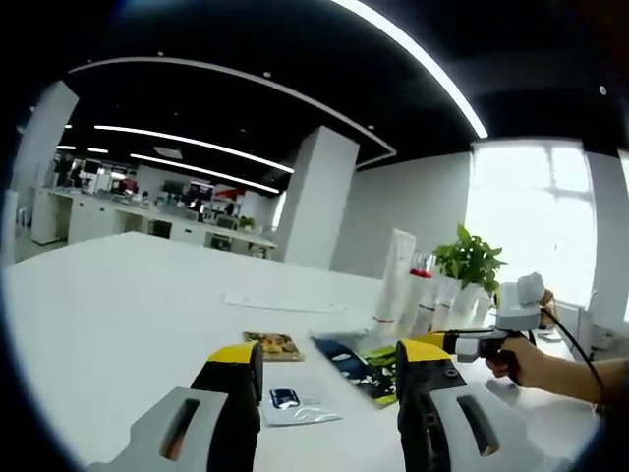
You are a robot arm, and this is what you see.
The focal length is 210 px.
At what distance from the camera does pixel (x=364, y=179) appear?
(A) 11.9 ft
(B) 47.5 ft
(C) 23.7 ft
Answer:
(A)
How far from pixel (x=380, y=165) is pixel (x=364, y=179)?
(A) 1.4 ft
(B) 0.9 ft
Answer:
(A)
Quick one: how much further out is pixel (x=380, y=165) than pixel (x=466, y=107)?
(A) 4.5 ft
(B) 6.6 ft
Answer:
(B)
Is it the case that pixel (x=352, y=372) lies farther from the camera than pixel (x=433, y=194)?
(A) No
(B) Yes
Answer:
(A)
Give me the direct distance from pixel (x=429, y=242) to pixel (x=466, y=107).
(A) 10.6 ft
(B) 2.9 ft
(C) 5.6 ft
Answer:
(C)
